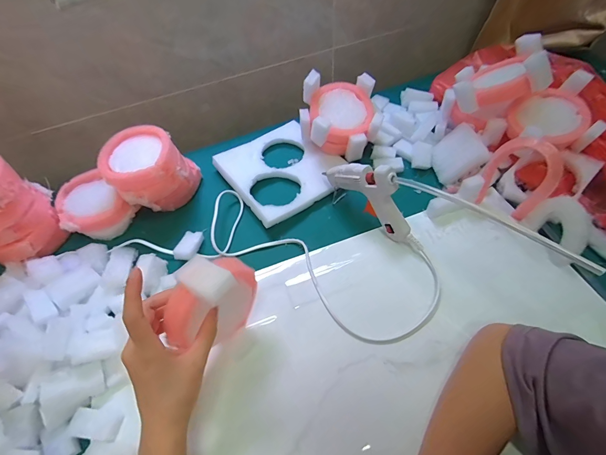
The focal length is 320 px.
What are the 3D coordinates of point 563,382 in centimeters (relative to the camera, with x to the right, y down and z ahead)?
(20.8, 12.3, 25.7)

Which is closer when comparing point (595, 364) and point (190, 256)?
point (595, 364)

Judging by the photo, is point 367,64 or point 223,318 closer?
point 223,318

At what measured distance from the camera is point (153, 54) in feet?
1.91

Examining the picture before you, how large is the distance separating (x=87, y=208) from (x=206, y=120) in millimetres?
342

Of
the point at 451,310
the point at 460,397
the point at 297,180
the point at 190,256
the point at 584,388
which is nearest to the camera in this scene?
the point at 584,388

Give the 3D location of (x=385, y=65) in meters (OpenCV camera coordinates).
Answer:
(0.200, -0.395, 0.785)

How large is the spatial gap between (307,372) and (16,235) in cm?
42.3

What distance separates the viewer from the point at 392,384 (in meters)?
0.35

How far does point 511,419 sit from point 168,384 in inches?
12.13

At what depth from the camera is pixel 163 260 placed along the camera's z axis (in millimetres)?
440

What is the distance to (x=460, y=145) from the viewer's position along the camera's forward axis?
20.12 inches

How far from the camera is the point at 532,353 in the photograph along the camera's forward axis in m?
0.29

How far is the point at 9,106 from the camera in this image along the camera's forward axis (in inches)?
22.08

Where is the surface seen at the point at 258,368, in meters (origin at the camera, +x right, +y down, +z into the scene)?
(-0.052, 0.162, 0.370)

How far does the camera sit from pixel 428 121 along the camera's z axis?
1.841ft

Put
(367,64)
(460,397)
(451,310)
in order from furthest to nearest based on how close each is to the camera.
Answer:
(367,64) > (451,310) > (460,397)

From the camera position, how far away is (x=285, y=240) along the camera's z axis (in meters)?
0.47

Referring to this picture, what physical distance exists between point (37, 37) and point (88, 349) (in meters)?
0.48

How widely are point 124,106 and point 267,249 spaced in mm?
440

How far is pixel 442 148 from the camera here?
1.754ft

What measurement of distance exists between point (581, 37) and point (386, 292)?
71.5 centimetres

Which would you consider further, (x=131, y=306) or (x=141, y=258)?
(x=141, y=258)
